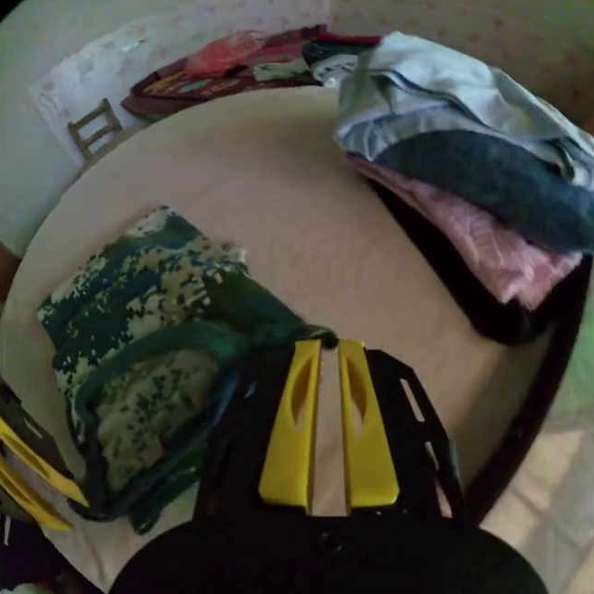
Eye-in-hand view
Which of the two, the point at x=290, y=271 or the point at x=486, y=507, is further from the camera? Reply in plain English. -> Between the point at x=290, y=271 and the point at x=486, y=507, the greater distance from the camera belongs to the point at x=290, y=271.
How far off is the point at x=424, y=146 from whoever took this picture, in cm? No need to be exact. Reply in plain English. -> The z-distance from the camera to the point at x=424, y=146 is 21 centimetres.
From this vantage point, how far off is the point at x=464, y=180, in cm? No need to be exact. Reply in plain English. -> Measured from the camera, the point at x=464, y=180 is 21 centimetres away.
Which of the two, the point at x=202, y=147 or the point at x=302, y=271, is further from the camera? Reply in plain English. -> Of the point at x=202, y=147 and the point at x=302, y=271, the one sitting further away is the point at x=202, y=147.
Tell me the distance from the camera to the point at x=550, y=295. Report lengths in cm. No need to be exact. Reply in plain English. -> In camera coordinates, the point at x=550, y=295 has a depth of 21 centimetres.
